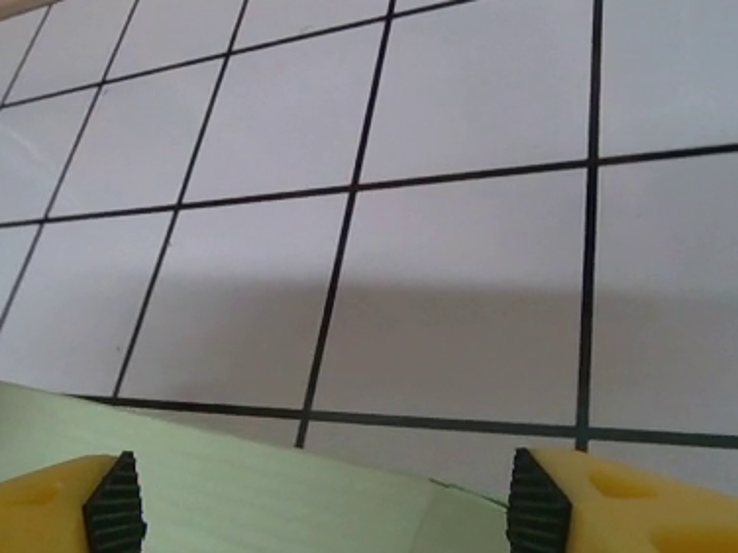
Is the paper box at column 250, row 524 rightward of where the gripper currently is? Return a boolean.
False
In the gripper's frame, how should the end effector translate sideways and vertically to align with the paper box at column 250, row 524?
14 millimetres left, then 55 millimetres down
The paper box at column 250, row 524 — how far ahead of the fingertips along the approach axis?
Approx. 43 millimetres
